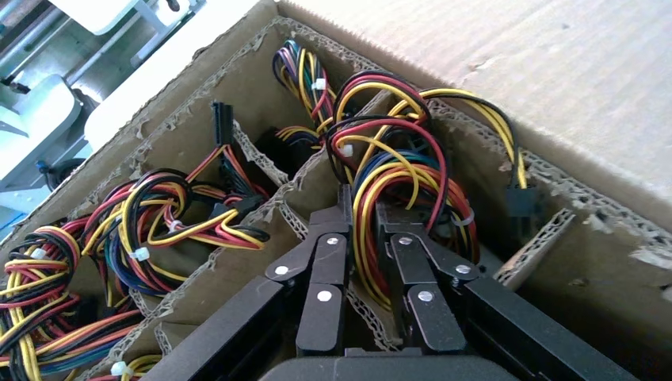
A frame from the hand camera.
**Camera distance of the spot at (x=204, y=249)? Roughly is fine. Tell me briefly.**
Somewhere near 176 mm.

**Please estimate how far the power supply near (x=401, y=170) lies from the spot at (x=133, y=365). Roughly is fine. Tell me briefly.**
Looks like 151 mm.

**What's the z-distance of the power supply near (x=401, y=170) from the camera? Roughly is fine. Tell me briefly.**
140 mm from the camera.

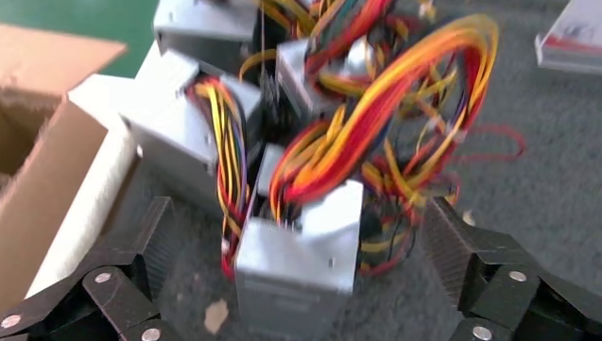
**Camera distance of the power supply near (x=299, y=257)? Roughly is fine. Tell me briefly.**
Somewhere near 227 mm.

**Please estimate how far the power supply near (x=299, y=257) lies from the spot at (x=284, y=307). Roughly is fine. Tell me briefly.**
Looks like 54 mm.

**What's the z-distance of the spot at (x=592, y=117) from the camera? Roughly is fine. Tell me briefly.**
477 mm from the camera.

